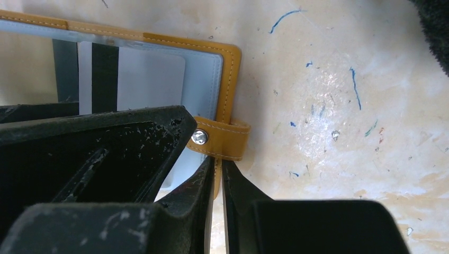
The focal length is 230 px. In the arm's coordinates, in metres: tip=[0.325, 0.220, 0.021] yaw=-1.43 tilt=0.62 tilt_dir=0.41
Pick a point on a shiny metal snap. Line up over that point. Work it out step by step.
Shiny metal snap: pixel (200, 137)
Spot straight below the gripper: (218, 160)
Offset right in the image: about -0.007 m
Offset up in the image: about 0.020 m
Image right, in the arm's axes = (cos(yaw), sin(yaw)) = (cos(-1.43), sin(-1.43)) = (0.140, -0.990)
Image up, in the arm's axes = (-sin(yaw), cos(yaw)) = (0.990, 0.140)
Move = offset right * image right + offset up * image up = -0.007 * (0.140, -0.990) + 0.020 * (0.990, 0.140) = (0.019, 0.010) m
New position = tip + move = (0.325, 0.220) + (0.019, 0.010) = (0.344, 0.230) m
Distance to move = sqrt(0.019^2 + 0.010^2) = 0.021 m
Lined up before the move (within 0.02 m)? 0.021 >= 0.02, so no
